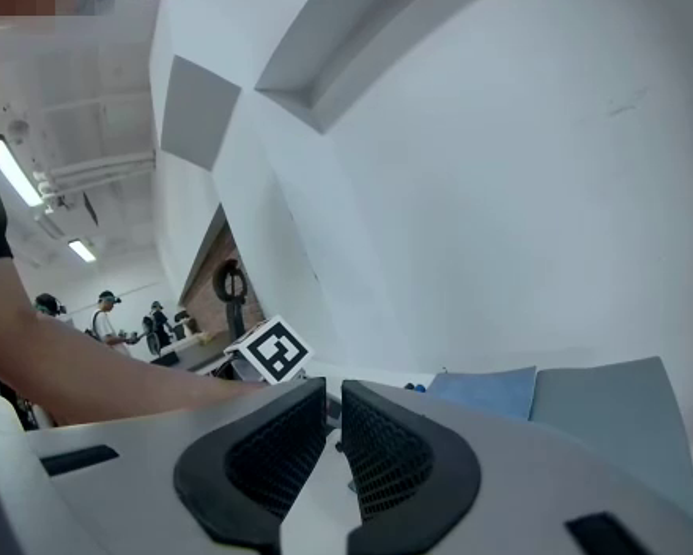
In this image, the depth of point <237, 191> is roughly 628 mm.
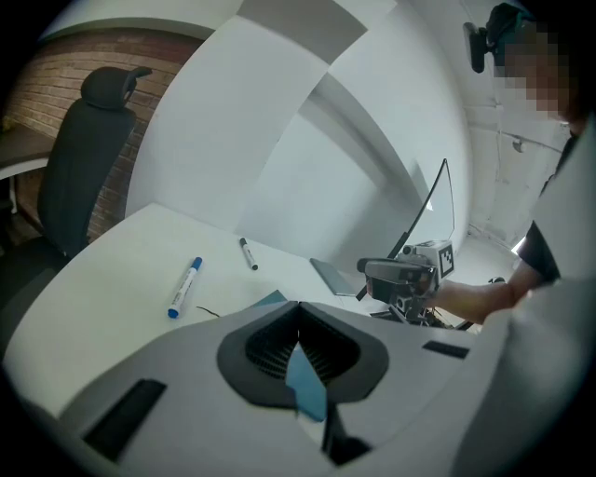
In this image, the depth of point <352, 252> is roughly 1045 mm.
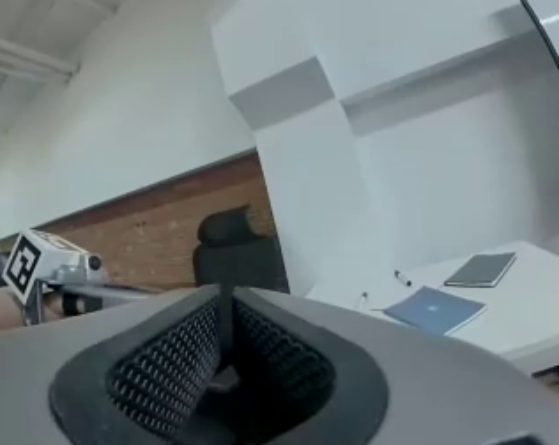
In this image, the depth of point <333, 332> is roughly 83 mm.
